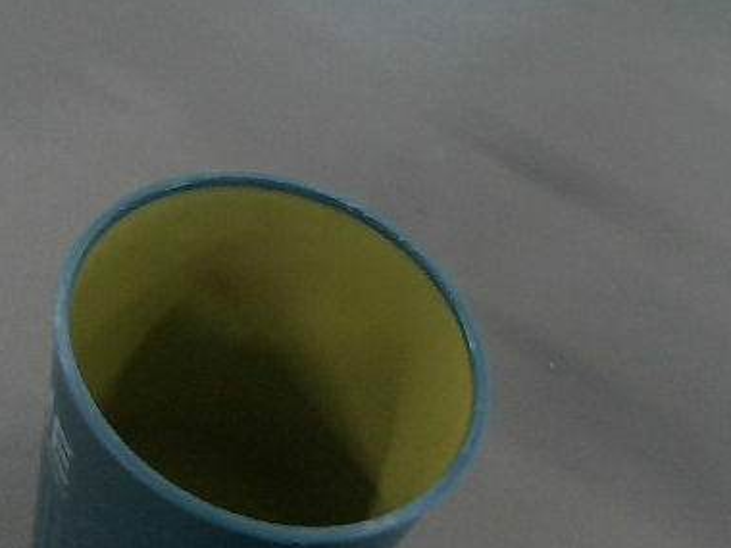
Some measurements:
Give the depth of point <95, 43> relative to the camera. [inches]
roughly 14.3in
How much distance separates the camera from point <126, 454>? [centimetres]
roughly 13.5cm
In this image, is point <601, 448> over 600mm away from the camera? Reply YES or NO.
NO
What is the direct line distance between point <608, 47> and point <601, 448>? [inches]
roughly 11.2in
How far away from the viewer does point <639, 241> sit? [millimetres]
roughly 393mm
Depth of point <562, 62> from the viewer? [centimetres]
roughly 48.4cm
